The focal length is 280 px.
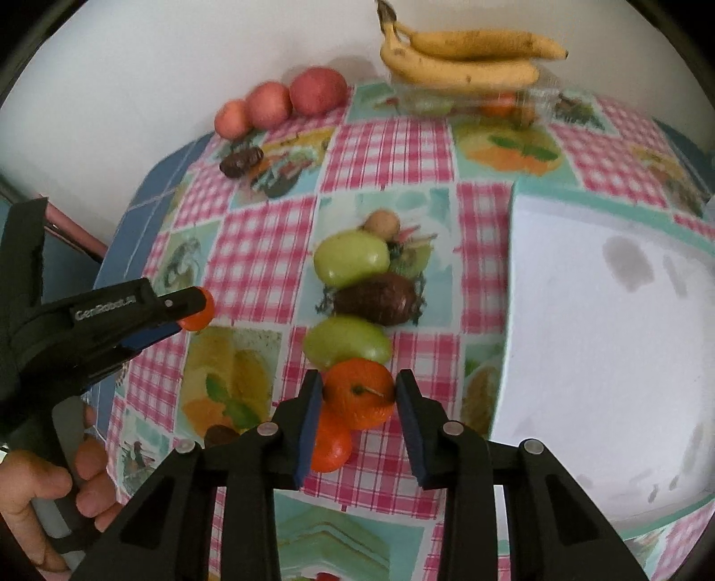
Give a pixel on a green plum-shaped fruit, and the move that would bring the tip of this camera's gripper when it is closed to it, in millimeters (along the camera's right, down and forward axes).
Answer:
(346, 341), offset (-6, -17, 25)

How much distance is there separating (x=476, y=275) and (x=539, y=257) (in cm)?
5.0

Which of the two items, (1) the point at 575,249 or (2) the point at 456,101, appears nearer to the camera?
(1) the point at 575,249

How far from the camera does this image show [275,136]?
0.318m

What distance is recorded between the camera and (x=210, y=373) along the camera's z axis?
21.6 cm

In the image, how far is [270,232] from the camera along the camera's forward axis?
24.9cm

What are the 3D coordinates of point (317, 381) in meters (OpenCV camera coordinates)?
(-0.015, 0.029, 0.105)

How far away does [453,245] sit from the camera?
0.617 ft

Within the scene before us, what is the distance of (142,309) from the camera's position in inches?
4.70

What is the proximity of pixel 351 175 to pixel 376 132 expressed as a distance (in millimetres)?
74

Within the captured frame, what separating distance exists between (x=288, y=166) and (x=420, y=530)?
35.4 cm

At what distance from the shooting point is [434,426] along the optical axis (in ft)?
0.251

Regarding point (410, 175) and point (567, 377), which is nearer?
point (567, 377)

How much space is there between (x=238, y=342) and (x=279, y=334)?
42 millimetres

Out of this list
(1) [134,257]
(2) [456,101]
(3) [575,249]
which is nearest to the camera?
(3) [575,249]

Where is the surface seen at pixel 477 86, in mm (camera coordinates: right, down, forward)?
(111, -202, 171)

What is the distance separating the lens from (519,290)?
158mm

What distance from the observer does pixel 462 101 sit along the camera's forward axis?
192mm
